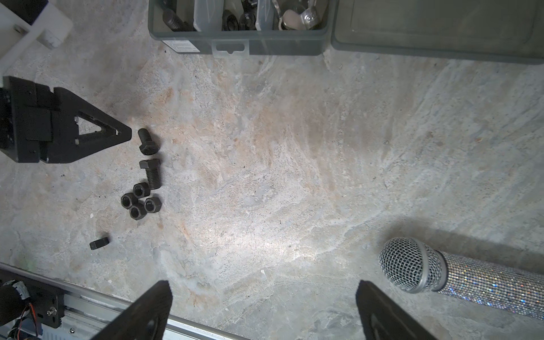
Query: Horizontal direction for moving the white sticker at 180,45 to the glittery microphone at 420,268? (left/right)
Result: Right
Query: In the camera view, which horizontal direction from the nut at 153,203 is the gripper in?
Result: Right
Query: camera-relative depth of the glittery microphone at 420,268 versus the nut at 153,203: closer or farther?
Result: Closer
